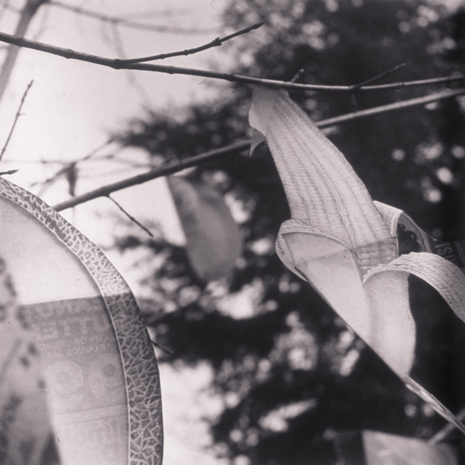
<question>farther from camera: pixel (393, 280) or the blurred hanging object seen at (206, 228)? Tell me briefly.</question>
<answer>the blurred hanging object seen at (206, 228)</answer>
<question>For this image, determine the depth of pixel (401, 322). Tell me briefly.</question>
<answer>25.0 inches or so.</answer>
<question>Give me the depth of pixel (355, 310). Tell me briefly.</question>
<answer>The camera is 25.0 inches from pixel (355, 310).</answer>
<question>I need to know if pixel (340, 255) is closer than 57 inches to the camera.</question>
<answer>Yes.</answer>
